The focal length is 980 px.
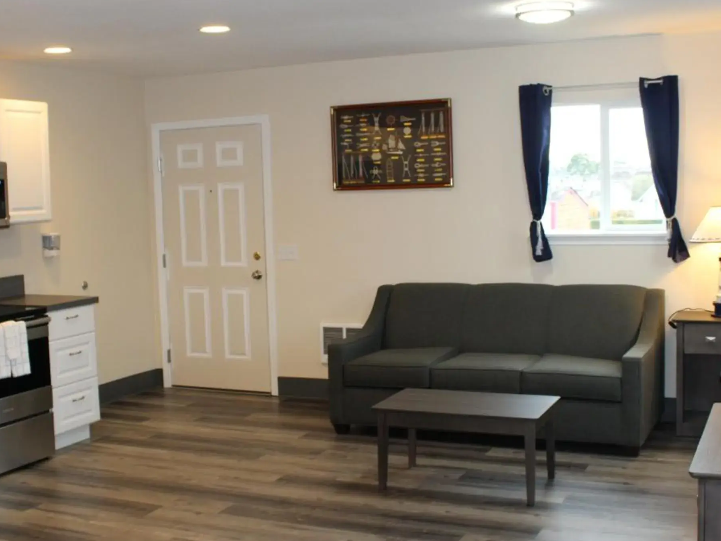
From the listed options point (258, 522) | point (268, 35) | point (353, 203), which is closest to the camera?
point (258, 522)

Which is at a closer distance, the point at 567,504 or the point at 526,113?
the point at 567,504

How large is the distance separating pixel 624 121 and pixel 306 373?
2884 mm

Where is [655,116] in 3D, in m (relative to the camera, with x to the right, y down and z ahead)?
(1.81, -0.95, 6.04)

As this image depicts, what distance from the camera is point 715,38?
596 centimetres

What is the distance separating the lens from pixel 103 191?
7207 millimetres

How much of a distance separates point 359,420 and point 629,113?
259 cm

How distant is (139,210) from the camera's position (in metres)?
7.61

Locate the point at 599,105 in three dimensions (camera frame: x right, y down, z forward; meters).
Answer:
(1.53, -1.06, 6.31)

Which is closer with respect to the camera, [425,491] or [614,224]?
[425,491]

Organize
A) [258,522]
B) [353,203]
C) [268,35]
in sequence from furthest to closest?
[353,203] → [268,35] → [258,522]

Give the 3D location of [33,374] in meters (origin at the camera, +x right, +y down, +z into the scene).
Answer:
(-1.87, 0.59, 5.56)

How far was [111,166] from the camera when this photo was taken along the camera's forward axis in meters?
7.29

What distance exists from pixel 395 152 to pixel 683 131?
1907 mm

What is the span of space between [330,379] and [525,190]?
1802 mm

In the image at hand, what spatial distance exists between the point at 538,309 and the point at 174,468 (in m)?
2.50

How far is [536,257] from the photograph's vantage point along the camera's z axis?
6.41 meters

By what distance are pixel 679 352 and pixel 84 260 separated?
4091 mm

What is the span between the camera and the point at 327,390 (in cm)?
710

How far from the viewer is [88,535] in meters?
4.50

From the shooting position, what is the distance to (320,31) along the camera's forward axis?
5566 millimetres

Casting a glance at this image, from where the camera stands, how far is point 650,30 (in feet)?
19.4

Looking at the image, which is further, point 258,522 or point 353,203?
point 353,203
